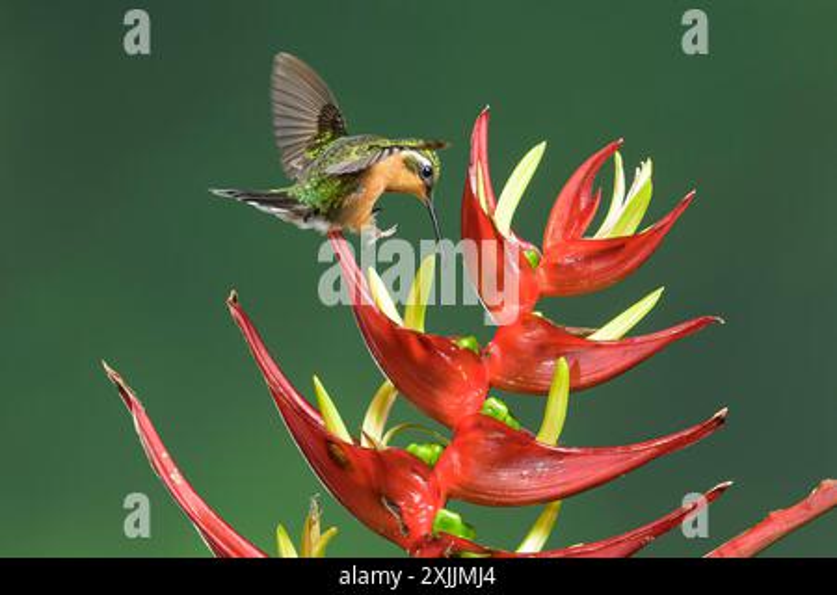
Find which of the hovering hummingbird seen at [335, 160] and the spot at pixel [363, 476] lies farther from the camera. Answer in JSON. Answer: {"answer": "hovering hummingbird seen at [335, 160]"}
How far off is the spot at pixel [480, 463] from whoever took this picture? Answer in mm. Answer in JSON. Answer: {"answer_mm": 465}
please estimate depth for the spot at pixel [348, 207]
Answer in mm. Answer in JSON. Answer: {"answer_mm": 584}
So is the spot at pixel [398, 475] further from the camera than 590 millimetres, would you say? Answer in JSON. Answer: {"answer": false}
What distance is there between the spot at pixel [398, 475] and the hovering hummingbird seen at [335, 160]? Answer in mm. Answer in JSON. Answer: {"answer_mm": 178}
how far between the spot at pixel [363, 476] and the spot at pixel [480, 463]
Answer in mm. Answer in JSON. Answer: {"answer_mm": 27}
